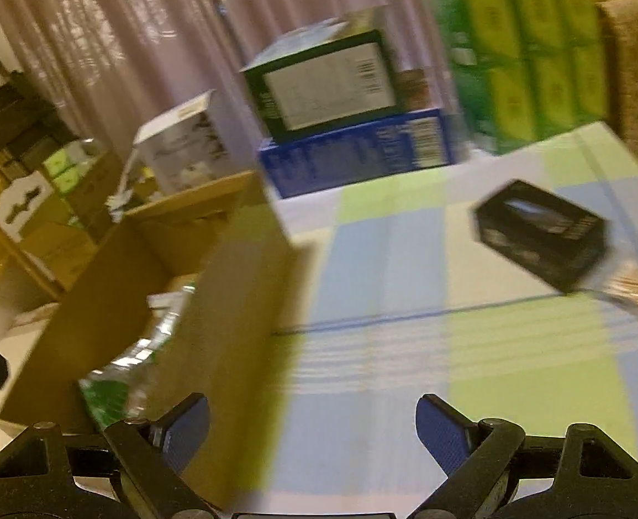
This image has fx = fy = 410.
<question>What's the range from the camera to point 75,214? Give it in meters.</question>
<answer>Around 1.111m.</answer>
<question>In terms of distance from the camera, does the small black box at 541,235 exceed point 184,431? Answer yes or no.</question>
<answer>Yes.</answer>
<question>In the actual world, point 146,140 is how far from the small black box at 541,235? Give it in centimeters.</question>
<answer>It comes to 57.5cm.</answer>
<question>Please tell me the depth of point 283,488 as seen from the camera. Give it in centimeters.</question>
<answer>29.8cm from the camera.</answer>
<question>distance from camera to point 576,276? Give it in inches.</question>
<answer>13.1in or so.</answer>
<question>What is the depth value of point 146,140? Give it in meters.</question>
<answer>Its depth is about 0.608m.</answer>
